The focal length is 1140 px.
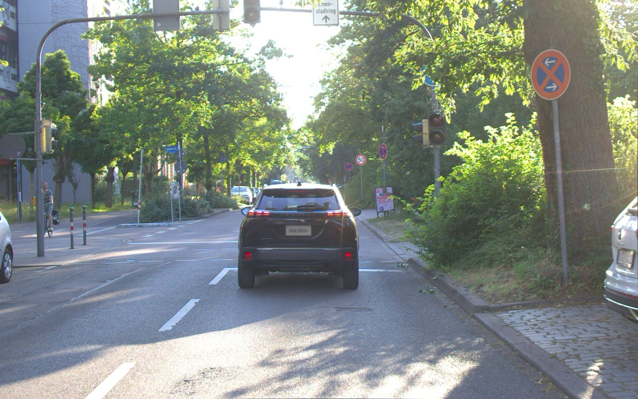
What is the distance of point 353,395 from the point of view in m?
8.39

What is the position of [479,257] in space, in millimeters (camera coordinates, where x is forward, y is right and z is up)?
(18227, 2601, -990)

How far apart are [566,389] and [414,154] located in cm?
2848

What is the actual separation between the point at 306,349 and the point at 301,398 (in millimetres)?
2398

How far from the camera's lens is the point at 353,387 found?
8.74 meters

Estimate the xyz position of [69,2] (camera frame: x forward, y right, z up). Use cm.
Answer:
(7868, -1709, 1323)

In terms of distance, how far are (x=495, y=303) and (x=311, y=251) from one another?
2.92 meters

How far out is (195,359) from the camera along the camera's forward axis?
1026cm

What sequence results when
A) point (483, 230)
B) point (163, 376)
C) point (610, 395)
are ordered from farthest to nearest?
point (483, 230)
point (163, 376)
point (610, 395)

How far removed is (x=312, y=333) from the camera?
1203 cm

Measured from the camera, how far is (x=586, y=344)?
10.7 meters

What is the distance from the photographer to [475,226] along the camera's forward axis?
1866cm

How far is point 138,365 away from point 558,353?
3.74 meters

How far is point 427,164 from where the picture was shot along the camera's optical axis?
1459 inches

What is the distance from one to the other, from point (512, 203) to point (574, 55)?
128 inches

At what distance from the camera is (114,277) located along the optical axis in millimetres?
19827

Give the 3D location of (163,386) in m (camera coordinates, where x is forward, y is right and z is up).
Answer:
(8.78, -1.19, -1.46)

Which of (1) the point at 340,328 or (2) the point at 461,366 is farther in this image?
(1) the point at 340,328

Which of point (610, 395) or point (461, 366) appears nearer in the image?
point (610, 395)

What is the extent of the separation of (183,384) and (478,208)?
10428 millimetres

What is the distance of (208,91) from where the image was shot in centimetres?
5329

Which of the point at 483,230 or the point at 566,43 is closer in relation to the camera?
the point at 566,43

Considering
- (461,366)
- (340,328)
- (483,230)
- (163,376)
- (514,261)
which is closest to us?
(163,376)
